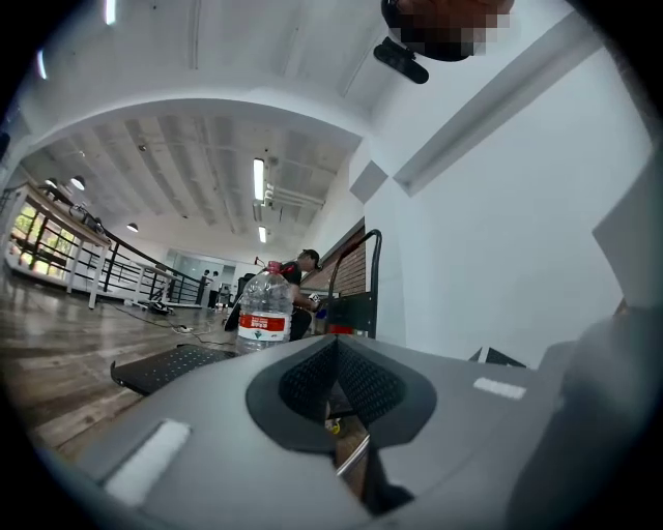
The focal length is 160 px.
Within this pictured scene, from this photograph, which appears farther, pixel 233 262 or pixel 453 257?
pixel 233 262

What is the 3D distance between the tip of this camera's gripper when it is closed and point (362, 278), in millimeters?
3664

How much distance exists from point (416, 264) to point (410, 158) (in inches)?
64.22

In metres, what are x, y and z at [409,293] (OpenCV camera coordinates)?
(0.929, 0.414, 1.843)

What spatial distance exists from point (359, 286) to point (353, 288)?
301 millimetres

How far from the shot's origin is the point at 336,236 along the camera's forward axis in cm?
491.7

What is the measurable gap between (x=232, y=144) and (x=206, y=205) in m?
7.071

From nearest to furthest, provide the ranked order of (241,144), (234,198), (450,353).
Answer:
(450,353), (241,144), (234,198)

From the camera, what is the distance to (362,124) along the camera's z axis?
3.119 metres

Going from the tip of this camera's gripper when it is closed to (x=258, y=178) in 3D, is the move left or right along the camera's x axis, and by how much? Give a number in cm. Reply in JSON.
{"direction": "left", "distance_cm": 335.5}

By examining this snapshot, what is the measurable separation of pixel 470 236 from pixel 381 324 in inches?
59.93

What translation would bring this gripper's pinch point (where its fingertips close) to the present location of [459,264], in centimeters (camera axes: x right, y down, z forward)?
(139.4, -0.7, 140.5)

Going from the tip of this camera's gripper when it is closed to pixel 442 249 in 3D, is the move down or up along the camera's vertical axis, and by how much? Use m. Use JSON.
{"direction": "up", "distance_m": 0.183}

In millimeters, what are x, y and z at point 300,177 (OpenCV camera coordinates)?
(-1578, -3820, 6676)

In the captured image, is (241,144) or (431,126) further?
(241,144)

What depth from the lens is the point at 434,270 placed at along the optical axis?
5.920ft

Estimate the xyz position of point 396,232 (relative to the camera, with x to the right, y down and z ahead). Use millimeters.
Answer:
(852, -393, 2108)

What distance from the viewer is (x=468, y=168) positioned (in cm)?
143.2

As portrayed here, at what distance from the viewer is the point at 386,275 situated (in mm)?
2071

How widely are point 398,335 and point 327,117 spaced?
14.006ft

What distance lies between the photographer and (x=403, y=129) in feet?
7.212

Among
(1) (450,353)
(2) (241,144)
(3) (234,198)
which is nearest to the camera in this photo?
(1) (450,353)

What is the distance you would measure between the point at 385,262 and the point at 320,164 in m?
5.696

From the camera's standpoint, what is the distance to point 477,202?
1354mm

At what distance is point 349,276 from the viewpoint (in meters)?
4.273

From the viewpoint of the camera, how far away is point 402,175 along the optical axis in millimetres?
2375

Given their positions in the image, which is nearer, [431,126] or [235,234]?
[431,126]
